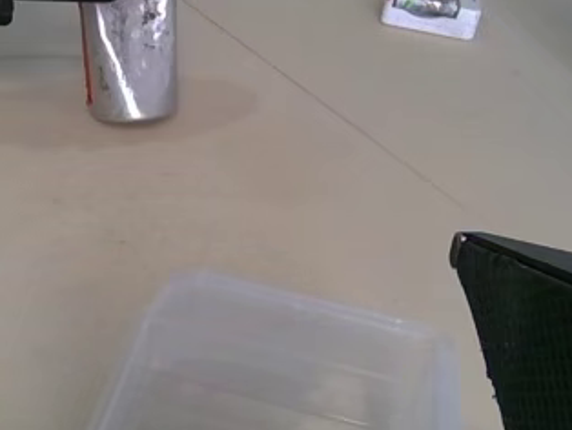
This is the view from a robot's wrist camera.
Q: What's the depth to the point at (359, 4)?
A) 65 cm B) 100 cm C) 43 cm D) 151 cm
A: A
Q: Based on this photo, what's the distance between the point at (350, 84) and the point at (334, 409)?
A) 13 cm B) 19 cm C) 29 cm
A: C
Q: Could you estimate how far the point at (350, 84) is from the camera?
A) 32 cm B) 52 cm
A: B
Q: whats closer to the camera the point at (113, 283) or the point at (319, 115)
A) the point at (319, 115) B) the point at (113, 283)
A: B
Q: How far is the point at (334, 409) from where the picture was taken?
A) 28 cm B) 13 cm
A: A
